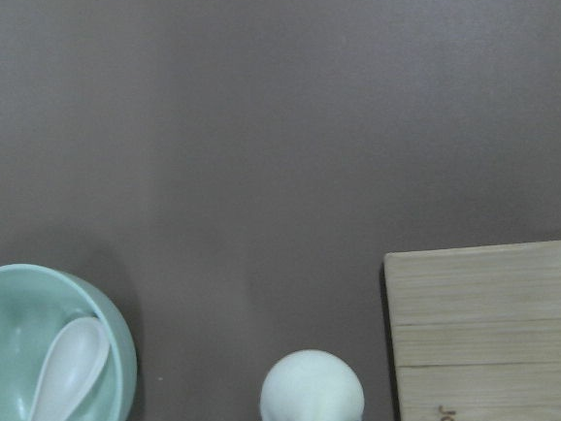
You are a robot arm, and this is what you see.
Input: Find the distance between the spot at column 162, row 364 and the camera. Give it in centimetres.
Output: Roughly 30.1 cm from the viewpoint.
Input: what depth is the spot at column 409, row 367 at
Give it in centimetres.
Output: The camera is 25.4 cm from the spot at column 409, row 367.
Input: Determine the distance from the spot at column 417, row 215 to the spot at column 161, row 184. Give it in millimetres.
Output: They're about 173 mm apart.
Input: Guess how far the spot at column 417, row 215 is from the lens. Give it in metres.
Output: I'd estimate 0.277 m.
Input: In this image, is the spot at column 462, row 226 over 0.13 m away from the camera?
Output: yes
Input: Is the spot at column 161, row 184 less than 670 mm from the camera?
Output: yes
